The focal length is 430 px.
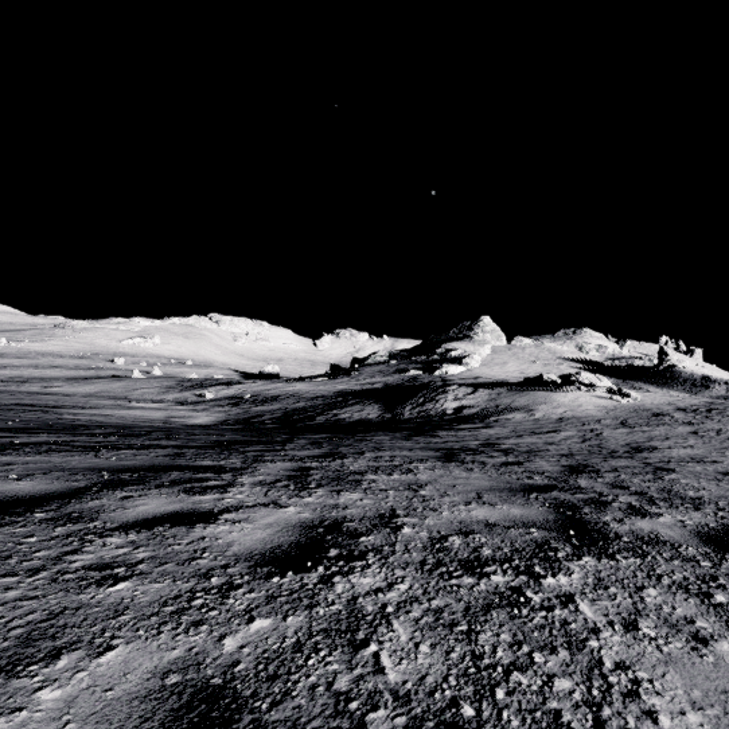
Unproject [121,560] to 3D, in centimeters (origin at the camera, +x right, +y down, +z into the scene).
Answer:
(-124, 102, 223)

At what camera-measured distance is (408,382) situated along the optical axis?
1868 inches

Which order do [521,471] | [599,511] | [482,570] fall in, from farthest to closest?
[521,471]
[599,511]
[482,570]

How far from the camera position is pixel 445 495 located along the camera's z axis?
421 centimetres

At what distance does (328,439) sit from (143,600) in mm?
8671

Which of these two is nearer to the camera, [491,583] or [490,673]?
[490,673]

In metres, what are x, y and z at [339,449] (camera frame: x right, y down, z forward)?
(-0.43, 1.59, 7.75)

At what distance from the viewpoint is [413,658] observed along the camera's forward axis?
4.92 ft

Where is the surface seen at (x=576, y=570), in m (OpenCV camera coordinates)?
(1.26, 1.24, 2.42)

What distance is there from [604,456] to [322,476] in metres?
7.39

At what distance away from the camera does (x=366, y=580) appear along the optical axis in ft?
7.03

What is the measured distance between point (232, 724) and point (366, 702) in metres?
0.39

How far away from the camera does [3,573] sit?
2017 millimetres

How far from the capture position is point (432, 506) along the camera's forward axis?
374 centimetres

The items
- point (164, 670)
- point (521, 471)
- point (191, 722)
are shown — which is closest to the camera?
point (191, 722)

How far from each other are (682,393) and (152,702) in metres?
55.1

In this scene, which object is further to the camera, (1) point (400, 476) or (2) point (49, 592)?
(1) point (400, 476)

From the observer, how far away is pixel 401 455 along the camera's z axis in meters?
7.41

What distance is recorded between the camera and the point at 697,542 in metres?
3.12

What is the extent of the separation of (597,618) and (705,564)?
1.43 meters

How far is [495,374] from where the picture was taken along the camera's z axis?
51.6m

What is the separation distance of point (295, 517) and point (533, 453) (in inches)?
290

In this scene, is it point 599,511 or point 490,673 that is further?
point 599,511
